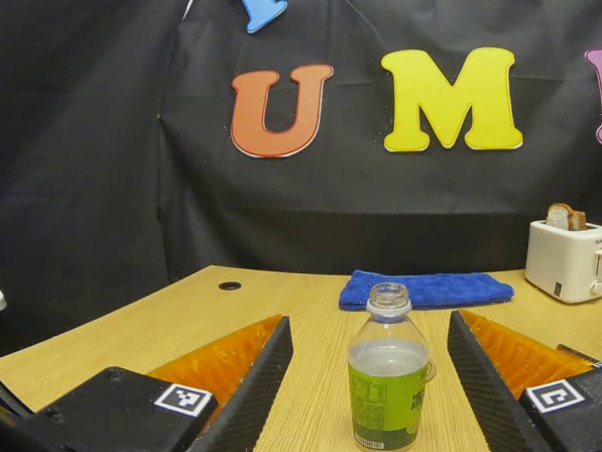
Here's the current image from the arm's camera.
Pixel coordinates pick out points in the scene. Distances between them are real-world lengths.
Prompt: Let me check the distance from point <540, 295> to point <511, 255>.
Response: About 16.7 cm apart.

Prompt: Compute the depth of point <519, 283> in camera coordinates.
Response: Around 57.6 cm.

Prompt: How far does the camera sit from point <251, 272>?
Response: It's 78.5 cm away.

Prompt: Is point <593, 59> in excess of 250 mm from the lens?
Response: Yes

